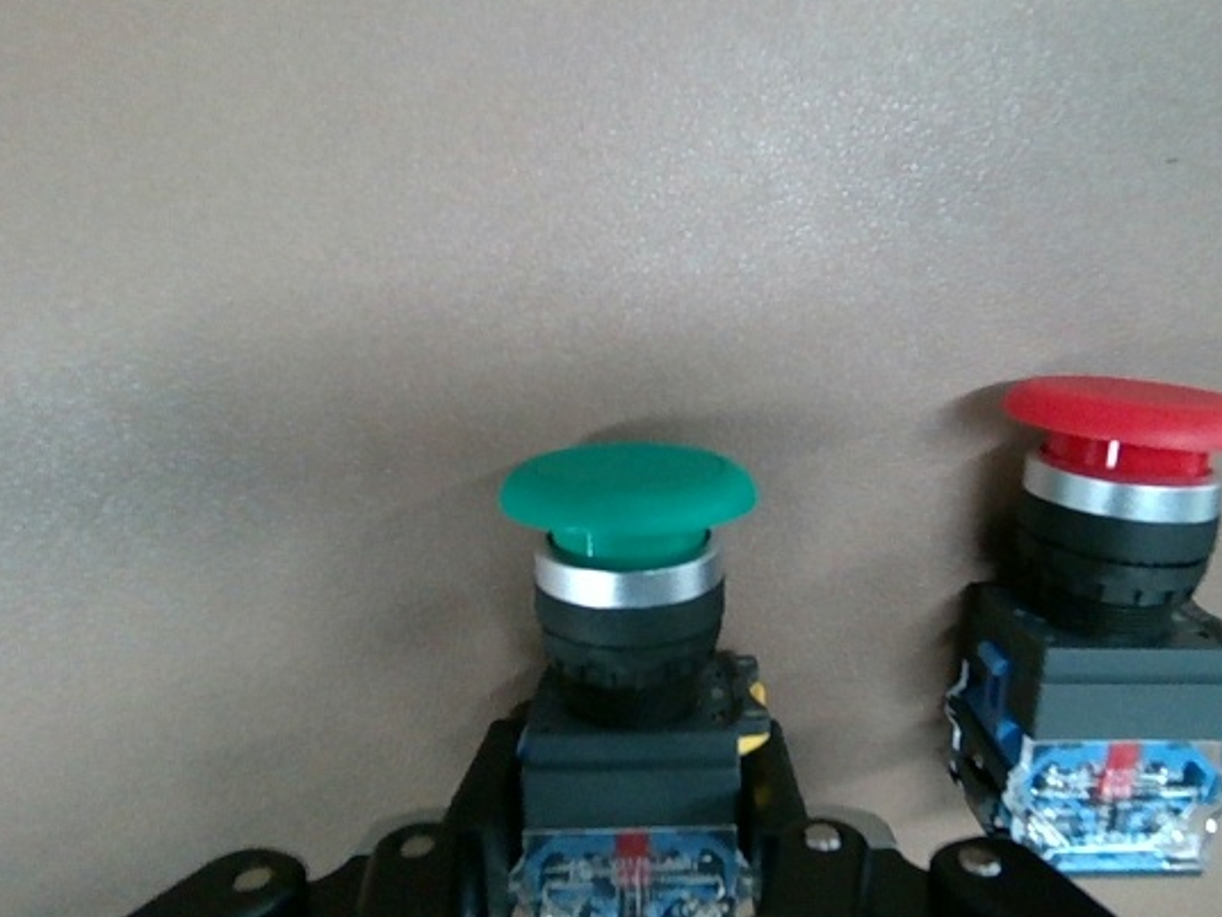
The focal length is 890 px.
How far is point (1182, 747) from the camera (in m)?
0.132
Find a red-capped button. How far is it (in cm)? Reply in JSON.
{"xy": [1127, 429], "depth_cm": 12.1}
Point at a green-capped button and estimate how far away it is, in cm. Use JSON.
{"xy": [621, 507], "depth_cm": 12.1}
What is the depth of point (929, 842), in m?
0.164
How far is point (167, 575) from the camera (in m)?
0.146
